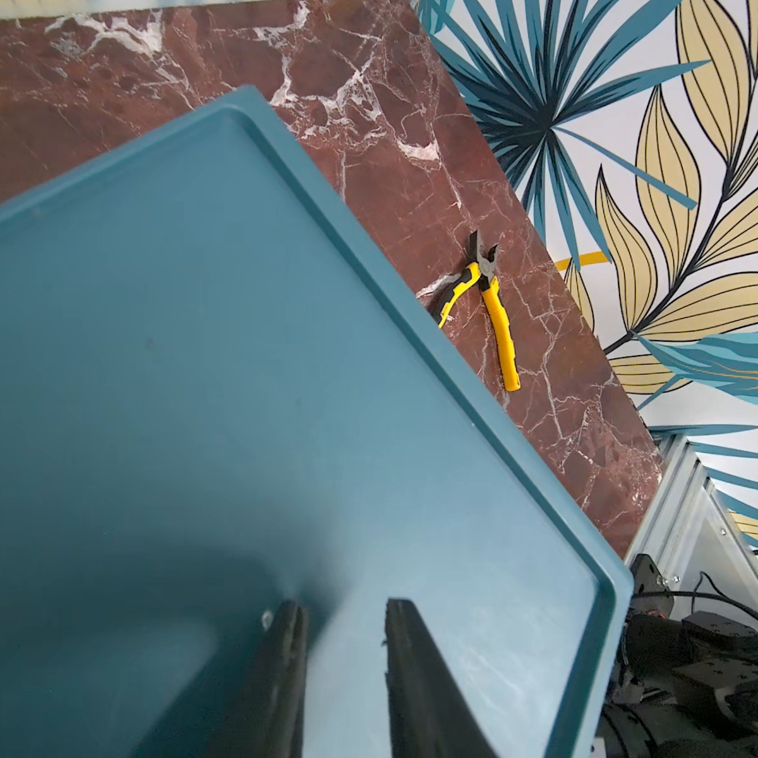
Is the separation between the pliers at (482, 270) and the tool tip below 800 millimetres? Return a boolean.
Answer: true
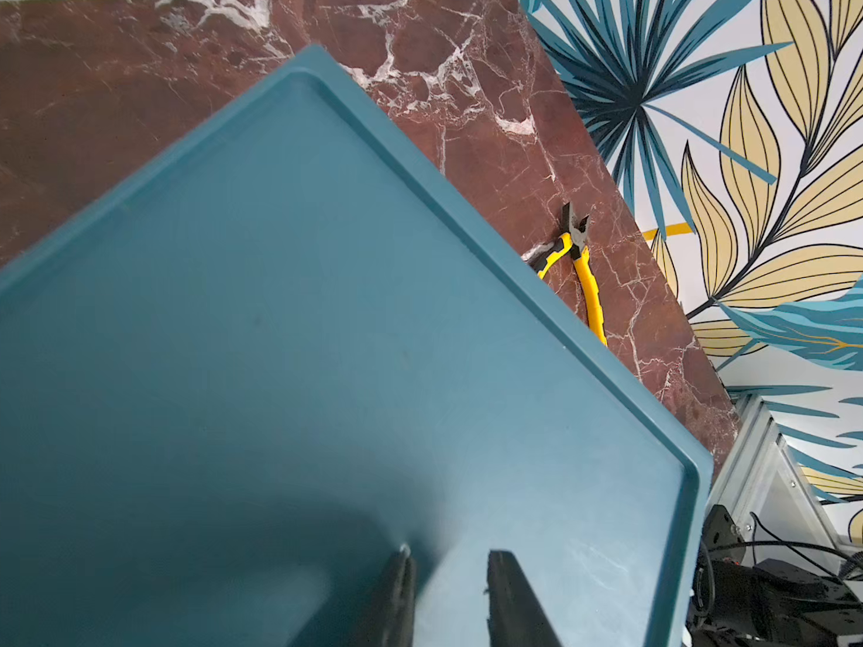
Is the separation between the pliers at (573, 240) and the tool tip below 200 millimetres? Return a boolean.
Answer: false
